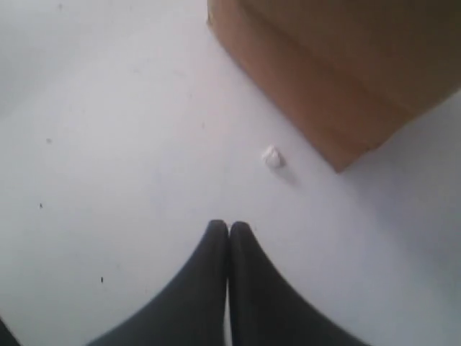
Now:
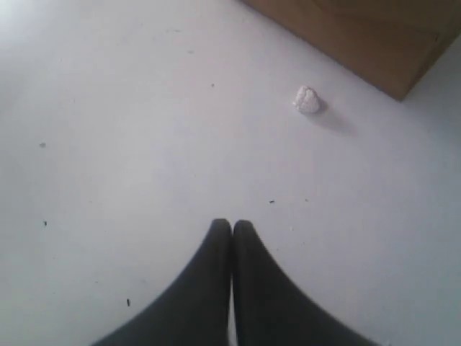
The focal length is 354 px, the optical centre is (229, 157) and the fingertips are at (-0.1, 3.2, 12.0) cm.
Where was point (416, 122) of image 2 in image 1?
[346, 192]
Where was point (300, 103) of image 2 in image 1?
[267, 159]
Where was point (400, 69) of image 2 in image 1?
[342, 155]
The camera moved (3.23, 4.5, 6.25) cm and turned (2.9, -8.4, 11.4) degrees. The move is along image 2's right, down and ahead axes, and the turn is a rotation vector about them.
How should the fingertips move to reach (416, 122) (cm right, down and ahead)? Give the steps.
In image 1: (346, 192)
Lens distortion: small
With the camera's turn undone = (346, 192) rotated by (-2.9, 8.4, -11.4) degrees = (414, 182)
Disparity in y = 182 - 122 = 60 px
Pixels from centre = 182 - 157 = 25 px
Depth = (focal length · move down - pixels from centre · move ahead) / disparity = (354 · 4.5 - 25 · 6.25) / 60 = (1593 - 156.25) / 60 = 1436.75 / 60 = 23.9 cm
Right of the camera ≈ 12.5 cm
Down from the camera ≈ -2.3 cm
From the fingertips = (right, down, depth) - fingertips = (12.5, -2.3, 23.9) - (-0.1, 3.2, 12.0) = (12.6, -5.5, 11.9) cm
Between the fingers? no
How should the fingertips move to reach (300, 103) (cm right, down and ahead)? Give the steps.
In image 1: (267, 159)
Lens distortion: small
With the camera's turn undone = (267, 159) rotated by (-2.9, 8.4, -11.4) degrees = (322, 164)
Disparity in y = 164 - 103 = 61 px
Pixels from centre = 164 - 157 = 7 px
Depth = (focal length · move down - pixels from centre · move ahead) / disparity = (354 · 4.5 - 7 · 6.25) / 61 = (1593 - 43.75) / 61 = 1549.25 / 61 = 25.4 cm
Right of the camera = (x - centre x) · depth / focal length = (300 - 229) · 25.4 / 354 = 5.1 cm
Down from the camera = (y - centre y) · depth / focal length = (103 - 157) · 25.4 / 354 = -3.9 cm
From the fingertips = (right, down, depth) - fingertips = (5.1, -3.9, 25.4) - (-0.1, 3.2, 12.0) = (5.2, -7.1, 13.4) cm
Between the fingers? no
